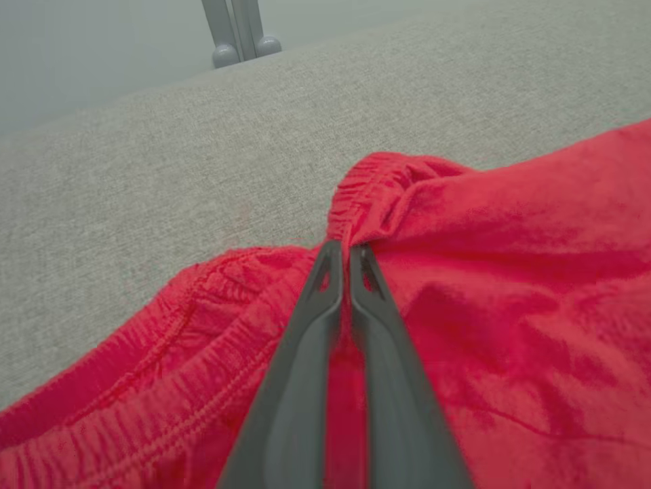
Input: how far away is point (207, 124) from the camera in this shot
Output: 7.9 inches
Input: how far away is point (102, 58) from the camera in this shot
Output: 17.2 inches
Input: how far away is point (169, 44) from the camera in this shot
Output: 18.2 inches
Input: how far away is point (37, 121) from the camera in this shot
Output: 18.0 inches
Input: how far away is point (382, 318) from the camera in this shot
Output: 2.9 inches
